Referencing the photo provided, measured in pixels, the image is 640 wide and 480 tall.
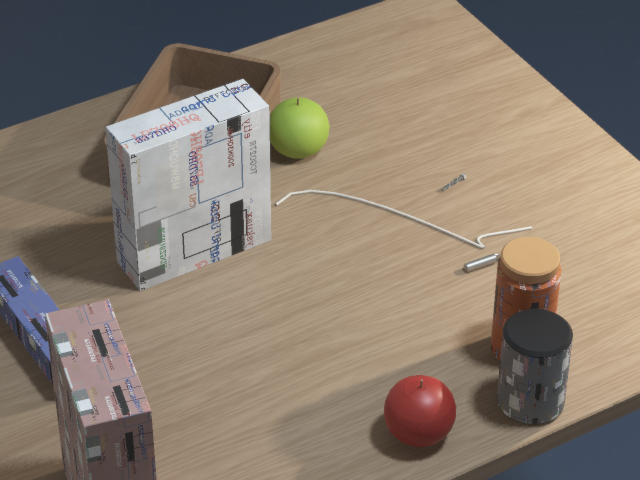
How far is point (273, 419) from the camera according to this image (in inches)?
82.92

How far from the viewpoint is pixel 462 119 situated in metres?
2.510

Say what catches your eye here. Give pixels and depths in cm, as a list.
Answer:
- can [534, 366]: 203.9 cm

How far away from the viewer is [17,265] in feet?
7.340

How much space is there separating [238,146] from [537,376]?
43.8 centimetres

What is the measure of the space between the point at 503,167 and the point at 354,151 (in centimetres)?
18.9

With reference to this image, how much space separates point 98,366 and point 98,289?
1.386 feet

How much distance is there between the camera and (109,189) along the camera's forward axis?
7.873 ft

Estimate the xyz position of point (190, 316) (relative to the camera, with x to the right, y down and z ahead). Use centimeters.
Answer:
(-14.9, 8.8, 222.8)

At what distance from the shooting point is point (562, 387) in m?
2.079

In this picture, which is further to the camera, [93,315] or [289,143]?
[289,143]

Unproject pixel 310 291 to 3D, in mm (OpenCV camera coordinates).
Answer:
(-11, 60, 2261)

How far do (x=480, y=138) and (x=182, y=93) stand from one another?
1.297ft

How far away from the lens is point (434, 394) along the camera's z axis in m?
2.039

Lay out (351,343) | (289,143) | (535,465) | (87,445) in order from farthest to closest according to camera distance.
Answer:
(535,465)
(289,143)
(351,343)
(87,445)

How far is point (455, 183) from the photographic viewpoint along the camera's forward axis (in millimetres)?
2405

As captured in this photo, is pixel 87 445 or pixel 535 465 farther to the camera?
pixel 535 465

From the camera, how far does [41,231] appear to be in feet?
7.676
